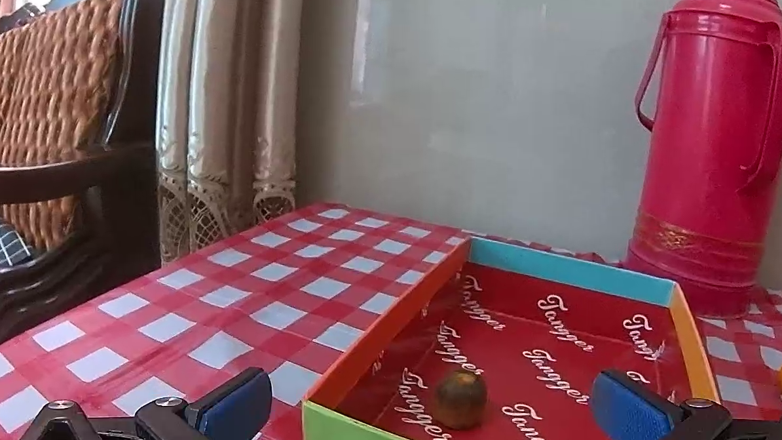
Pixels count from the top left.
Q1. The tall red flask is the destination. Which way should the dark fruit seen at (460, 395) be pushed: left or right?
1: right 2: left
A1. 1: right

Q2. Is the width of the dark fruit seen at (460, 395) greater than 4 centimetres?
1: Yes 2: No
A2. 2: No

Q3. Within the camera frame, is the dark fruit seen at (460, 395) situated up or down from the tall red flask?
1: up 2: down
A3. 2: down

